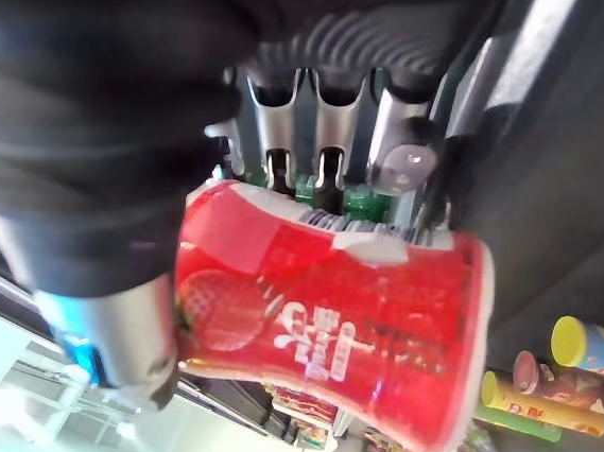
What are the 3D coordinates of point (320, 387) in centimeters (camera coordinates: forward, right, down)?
(9.3, 0.5, 4.7)

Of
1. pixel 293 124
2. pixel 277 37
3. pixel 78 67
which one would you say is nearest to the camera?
pixel 78 67

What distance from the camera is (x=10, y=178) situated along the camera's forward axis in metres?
0.045

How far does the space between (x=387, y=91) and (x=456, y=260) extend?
0.052 meters

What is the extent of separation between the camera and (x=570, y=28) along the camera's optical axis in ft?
0.298

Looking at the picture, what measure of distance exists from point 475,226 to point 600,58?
3.60 inches

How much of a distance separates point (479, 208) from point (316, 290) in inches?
4.36

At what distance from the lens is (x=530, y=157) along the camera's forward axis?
0.434 ft

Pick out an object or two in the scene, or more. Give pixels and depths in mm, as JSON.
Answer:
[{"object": "red can", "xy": [333, 335], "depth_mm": 90}]

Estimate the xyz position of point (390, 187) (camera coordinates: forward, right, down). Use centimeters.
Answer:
(11.4, 3.0, -1.3)

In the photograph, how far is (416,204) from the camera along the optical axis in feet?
0.572

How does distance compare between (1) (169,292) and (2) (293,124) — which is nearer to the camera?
(1) (169,292)

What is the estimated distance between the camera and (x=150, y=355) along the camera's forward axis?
0.078 meters

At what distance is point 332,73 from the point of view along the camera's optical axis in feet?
0.296

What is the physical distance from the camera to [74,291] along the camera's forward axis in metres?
0.061

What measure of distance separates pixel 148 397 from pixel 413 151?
10.5 cm

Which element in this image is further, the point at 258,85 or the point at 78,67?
the point at 258,85

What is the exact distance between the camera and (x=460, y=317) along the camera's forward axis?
3.44 inches
